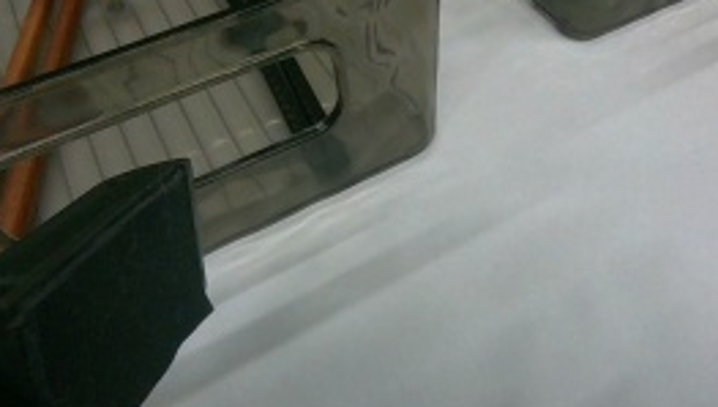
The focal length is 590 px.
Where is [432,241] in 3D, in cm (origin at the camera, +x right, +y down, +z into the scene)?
(2.2, 1.1, 17.7)

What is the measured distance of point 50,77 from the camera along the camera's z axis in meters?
0.117

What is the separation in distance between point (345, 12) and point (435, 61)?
0.039 metres

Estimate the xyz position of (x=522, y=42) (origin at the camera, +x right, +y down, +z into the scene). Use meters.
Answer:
(0.064, -0.063, 0.223)

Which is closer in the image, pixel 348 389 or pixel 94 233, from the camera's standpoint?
pixel 94 233

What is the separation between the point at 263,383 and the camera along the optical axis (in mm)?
159

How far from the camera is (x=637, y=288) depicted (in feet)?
0.533

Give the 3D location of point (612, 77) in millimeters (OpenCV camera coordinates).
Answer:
(94, -47, 209)

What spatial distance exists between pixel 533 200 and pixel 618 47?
0.083 meters

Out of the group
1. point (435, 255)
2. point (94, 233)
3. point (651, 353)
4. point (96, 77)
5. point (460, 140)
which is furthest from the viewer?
point (460, 140)

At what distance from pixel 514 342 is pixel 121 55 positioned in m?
0.116

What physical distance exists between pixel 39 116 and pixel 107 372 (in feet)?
0.227

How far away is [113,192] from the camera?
81 millimetres

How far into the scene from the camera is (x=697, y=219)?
0.566ft

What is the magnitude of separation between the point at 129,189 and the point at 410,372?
9.8cm

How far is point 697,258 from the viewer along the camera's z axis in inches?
6.51

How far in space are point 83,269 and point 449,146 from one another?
5.71 inches

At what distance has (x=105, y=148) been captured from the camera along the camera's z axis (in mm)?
206

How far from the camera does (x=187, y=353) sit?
165 mm

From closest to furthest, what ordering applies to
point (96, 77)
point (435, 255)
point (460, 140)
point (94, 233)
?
point (94, 233) → point (96, 77) → point (435, 255) → point (460, 140)

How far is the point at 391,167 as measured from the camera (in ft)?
0.635

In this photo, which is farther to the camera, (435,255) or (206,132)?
(206,132)
